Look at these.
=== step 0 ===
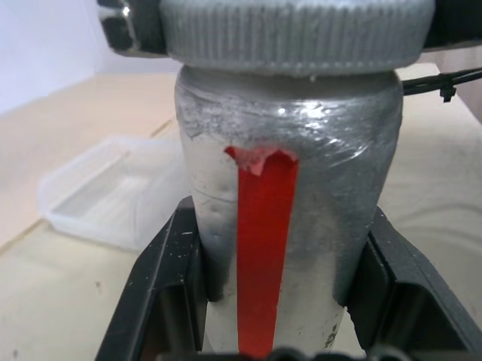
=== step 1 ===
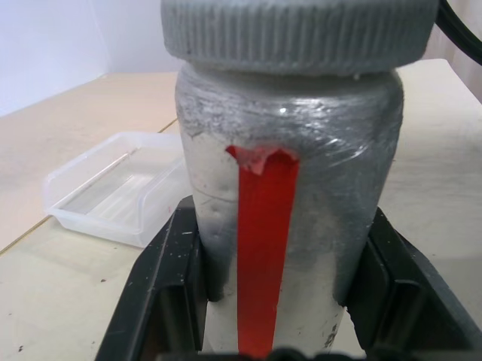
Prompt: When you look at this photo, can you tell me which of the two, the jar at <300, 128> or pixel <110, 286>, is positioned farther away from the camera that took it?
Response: Pixel <110, 286>.

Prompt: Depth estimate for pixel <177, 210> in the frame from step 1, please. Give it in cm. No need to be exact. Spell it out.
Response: Eight centimetres.

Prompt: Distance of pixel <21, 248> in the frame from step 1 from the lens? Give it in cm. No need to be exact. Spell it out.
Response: Twenty-three centimetres.

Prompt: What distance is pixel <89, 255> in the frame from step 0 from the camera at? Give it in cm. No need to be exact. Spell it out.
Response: Twenty-two centimetres.

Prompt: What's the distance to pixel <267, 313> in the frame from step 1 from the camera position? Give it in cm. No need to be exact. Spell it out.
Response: Seven centimetres.

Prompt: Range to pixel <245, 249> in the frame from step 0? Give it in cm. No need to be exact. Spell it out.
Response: Six centimetres.

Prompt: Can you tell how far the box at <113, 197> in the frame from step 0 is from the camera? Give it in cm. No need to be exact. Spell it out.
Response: Twenty-eight centimetres.

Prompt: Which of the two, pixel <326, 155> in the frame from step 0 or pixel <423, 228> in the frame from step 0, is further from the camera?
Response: Pixel <423, 228> in the frame from step 0.

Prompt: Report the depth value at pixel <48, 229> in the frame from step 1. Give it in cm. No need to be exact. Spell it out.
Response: Twenty-five centimetres.

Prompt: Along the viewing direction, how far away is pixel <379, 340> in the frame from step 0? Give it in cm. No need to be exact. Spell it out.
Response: Seven centimetres.

